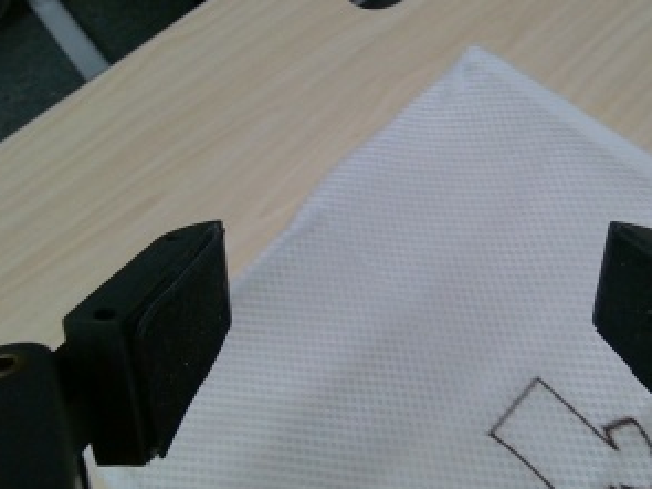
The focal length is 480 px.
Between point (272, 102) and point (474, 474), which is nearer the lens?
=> Point (474, 474)
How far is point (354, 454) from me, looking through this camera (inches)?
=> Approximately 8.4 inches
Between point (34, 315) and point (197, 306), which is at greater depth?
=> Point (34, 315)
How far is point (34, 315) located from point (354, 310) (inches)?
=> Approximately 6.8 inches
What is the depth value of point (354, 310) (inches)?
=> Approximately 9.5 inches
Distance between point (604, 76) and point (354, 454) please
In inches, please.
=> Approximately 10.1 inches
